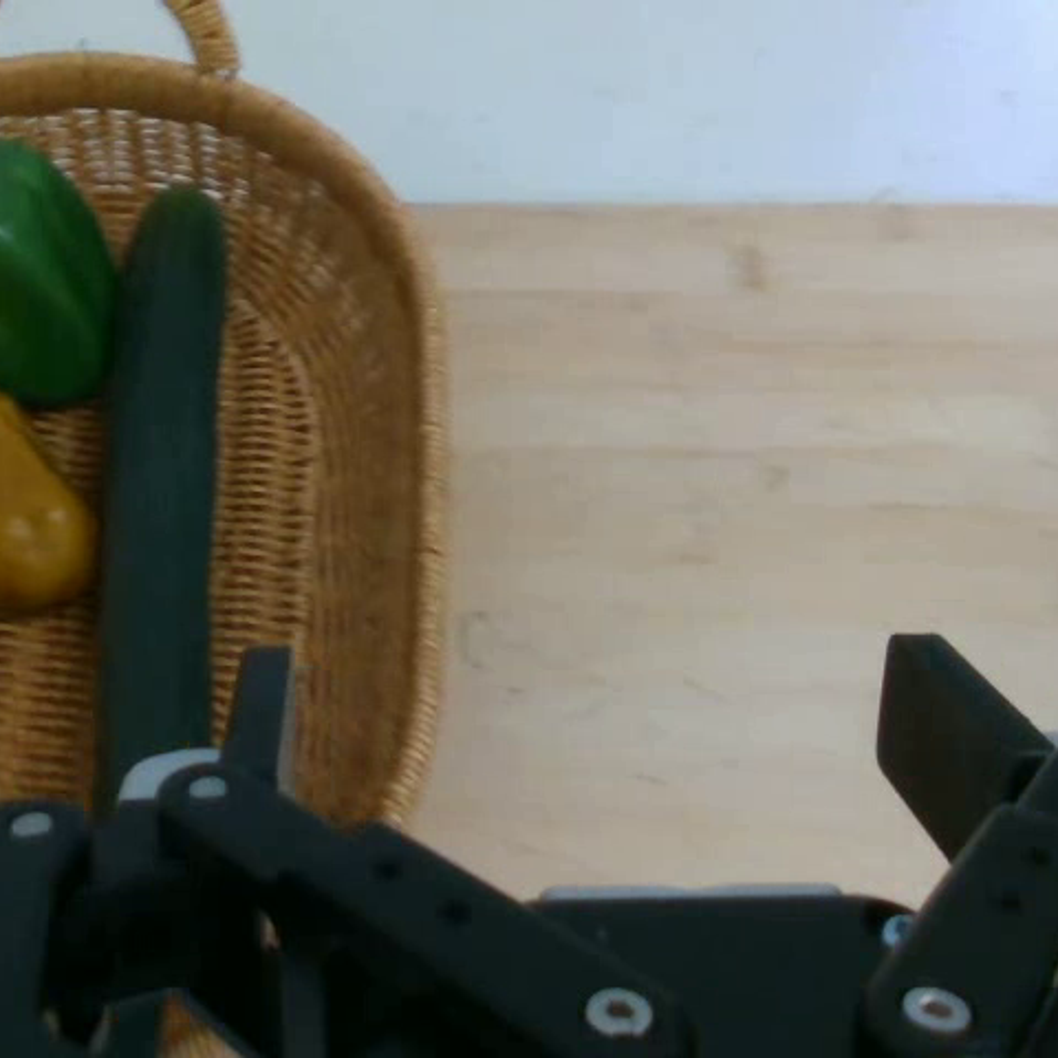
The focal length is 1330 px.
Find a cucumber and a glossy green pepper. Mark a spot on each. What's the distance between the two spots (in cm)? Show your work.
Cucumber: pixel (162, 391), depth ≈ 46.0 cm
Glossy green pepper: pixel (1, 243), depth ≈ 44.4 cm
Gap in the image plane ≈ 6.9 cm
Depth gap = 46.0 - 44.4 = 1.6 cm
Straight-line distance = √(gap in the image plane² + depth gap²) = √(6.9² + 1.6²) = 7.1 cm
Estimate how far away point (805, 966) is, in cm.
10.7
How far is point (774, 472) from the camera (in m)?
0.497
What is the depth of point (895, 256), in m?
0.544
